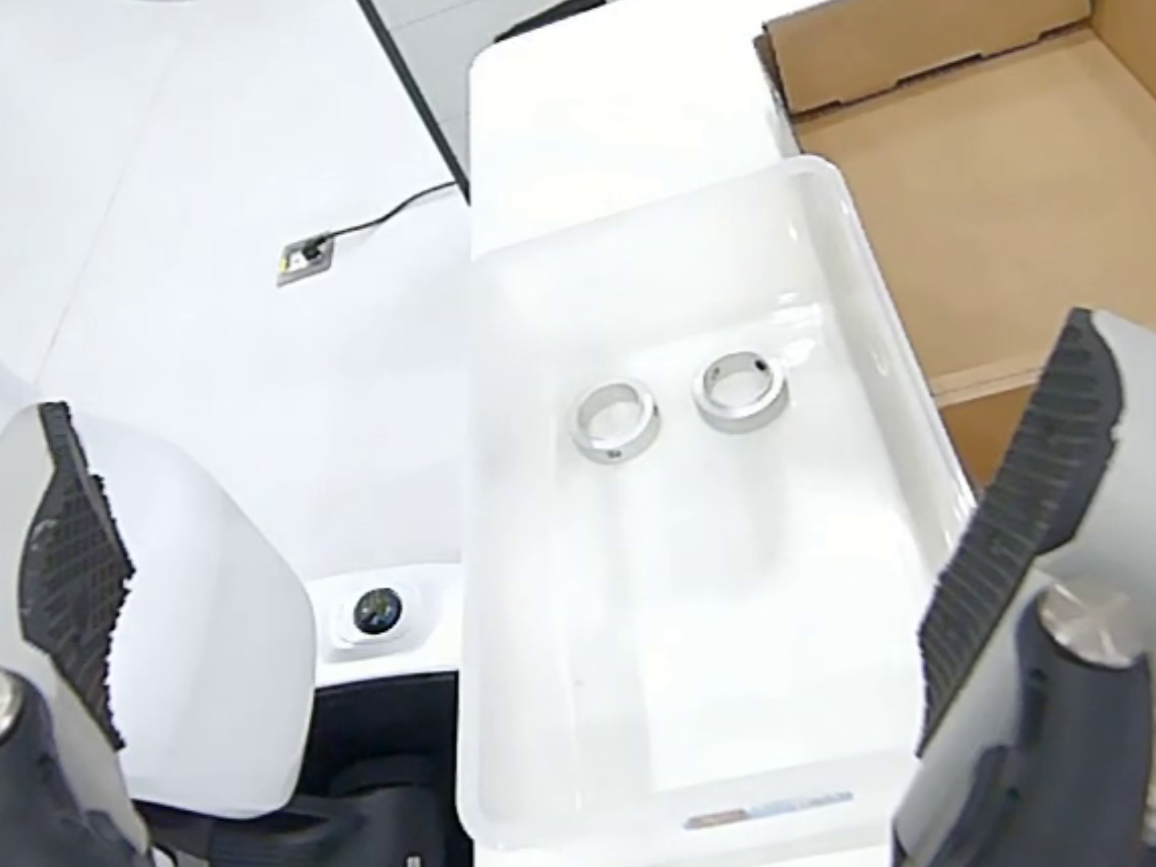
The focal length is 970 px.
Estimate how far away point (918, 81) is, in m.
0.637
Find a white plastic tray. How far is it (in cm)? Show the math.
Location: (690, 663)
Edge pixels: (707, 866), (728, 183)
Size in pixels = √((728 − 707)² + (866 − 183)²) = 683 px
Actual size ≈ 31.4 cm
Distance from the camera = focal length × actual size / size in pixels = 970 × 31.4 / 683 = 44.6 cm
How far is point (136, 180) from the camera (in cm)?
260.0
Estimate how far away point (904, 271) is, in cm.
53.9
